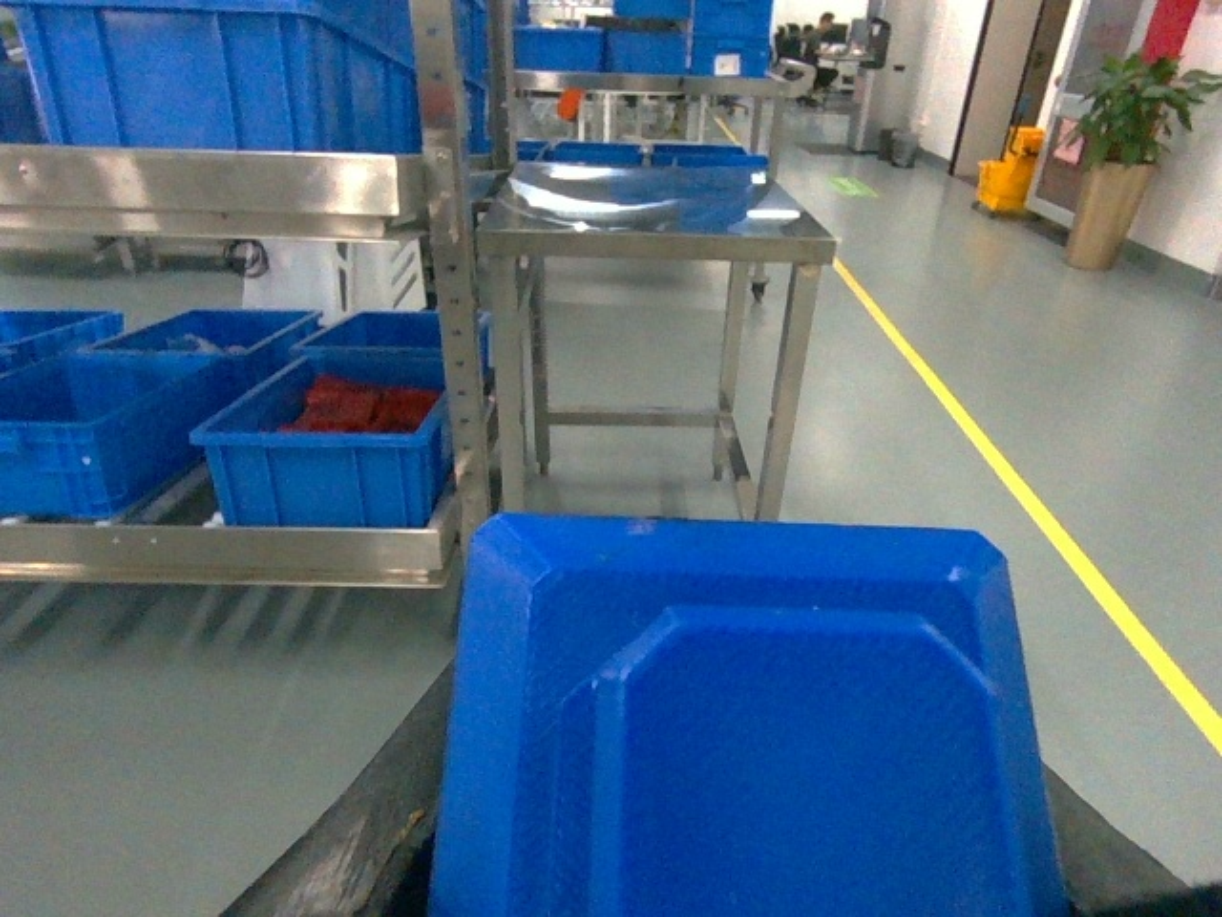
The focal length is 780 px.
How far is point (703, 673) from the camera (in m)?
0.061
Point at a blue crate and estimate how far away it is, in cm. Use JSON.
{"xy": [652, 648], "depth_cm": 6.0}
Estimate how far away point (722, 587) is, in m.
0.066
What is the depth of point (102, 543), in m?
1.203
